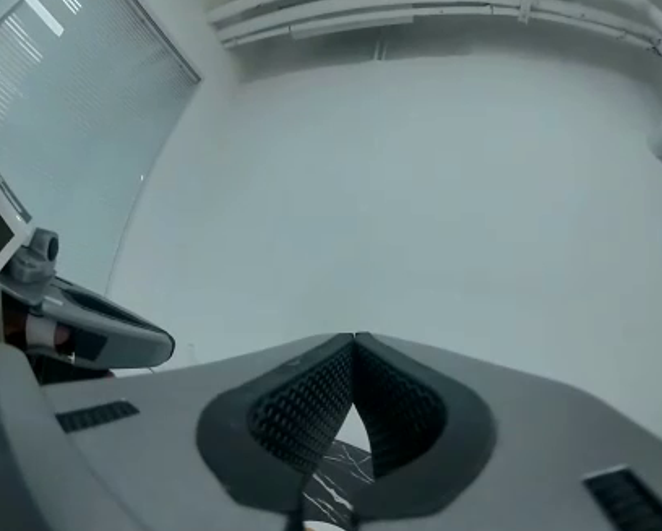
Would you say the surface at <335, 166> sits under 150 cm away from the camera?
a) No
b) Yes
b
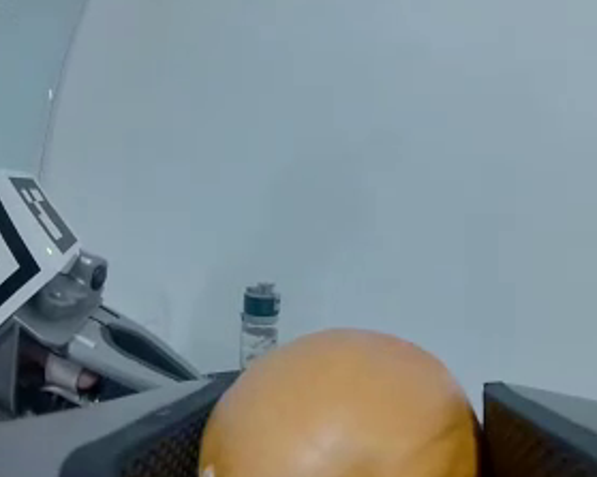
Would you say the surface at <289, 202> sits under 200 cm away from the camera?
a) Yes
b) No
a
